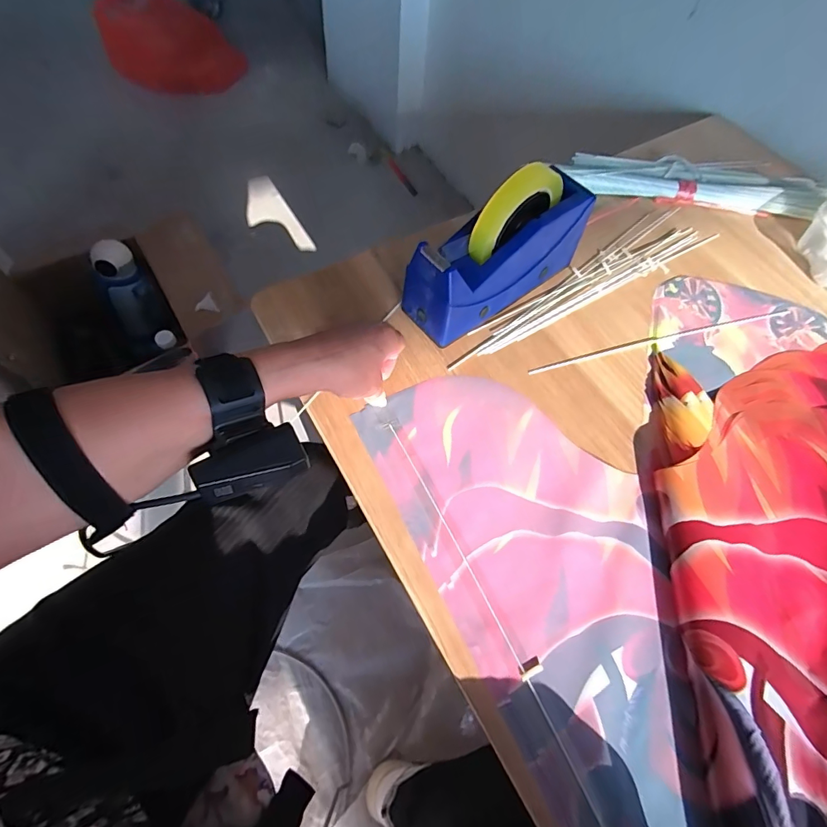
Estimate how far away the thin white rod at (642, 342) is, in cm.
48.7
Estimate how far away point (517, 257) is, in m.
0.413
